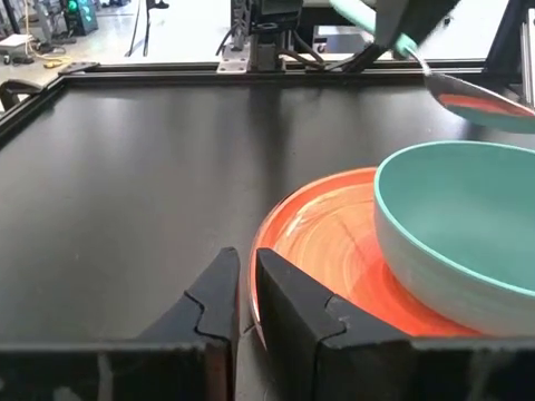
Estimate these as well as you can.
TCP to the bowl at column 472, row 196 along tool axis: 16.0 centimetres
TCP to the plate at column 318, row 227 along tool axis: 17.6 centimetres
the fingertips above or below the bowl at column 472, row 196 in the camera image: Below
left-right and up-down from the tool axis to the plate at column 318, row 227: Right by 7.3 centimetres / down by 6.5 centimetres
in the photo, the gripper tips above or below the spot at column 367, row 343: Above
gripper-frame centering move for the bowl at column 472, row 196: Right by 18.3 centimetres / down by 3.2 centimetres
